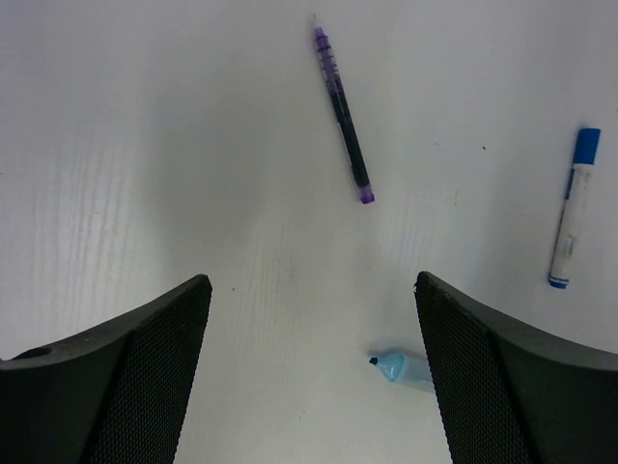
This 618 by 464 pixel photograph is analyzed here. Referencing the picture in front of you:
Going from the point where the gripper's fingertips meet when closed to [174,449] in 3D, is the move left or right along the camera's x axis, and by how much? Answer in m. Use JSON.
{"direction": "left", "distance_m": 0.041}

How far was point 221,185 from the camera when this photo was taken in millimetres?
232

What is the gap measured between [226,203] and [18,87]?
119mm

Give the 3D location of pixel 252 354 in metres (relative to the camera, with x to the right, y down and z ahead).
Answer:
(-0.042, 0.083, 0.259)

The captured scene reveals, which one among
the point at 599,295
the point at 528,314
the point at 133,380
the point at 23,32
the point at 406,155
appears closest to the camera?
the point at 133,380

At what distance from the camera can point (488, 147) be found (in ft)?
0.982

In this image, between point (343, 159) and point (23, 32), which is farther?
point (343, 159)

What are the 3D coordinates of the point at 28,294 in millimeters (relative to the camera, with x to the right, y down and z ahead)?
(-157, 33, 206)

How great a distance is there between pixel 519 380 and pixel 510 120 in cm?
28.5

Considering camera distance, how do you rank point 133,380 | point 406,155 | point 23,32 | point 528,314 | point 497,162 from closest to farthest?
point 133,380 → point 23,32 → point 406,155 → point 497,162 → point 528,314

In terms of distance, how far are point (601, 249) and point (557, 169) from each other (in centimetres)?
10.8

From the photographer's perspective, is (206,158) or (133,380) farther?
(206,158)

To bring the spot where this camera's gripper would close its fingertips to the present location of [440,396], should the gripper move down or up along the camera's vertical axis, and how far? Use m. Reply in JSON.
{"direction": "down", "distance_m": 0.033}

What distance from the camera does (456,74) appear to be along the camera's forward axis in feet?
0.910

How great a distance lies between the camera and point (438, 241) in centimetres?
29.7

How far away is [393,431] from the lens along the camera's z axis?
12.44 inches

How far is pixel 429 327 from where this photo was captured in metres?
0.130

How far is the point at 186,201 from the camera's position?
22.6cm

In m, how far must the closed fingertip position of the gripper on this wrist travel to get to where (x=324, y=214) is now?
0.115

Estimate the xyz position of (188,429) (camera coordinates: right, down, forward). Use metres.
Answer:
(-0.084, 0.132, 0.252)

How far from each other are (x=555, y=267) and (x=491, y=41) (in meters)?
0.206

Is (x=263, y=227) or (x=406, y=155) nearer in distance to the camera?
(x=263, y=227)

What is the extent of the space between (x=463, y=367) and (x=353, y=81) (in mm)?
203

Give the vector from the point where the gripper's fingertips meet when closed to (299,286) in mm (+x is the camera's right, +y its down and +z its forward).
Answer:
(-8, 18, 113)

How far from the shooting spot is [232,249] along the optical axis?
24.1 cm

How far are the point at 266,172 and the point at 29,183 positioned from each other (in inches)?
5.02

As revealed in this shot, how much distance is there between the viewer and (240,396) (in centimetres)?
26.1
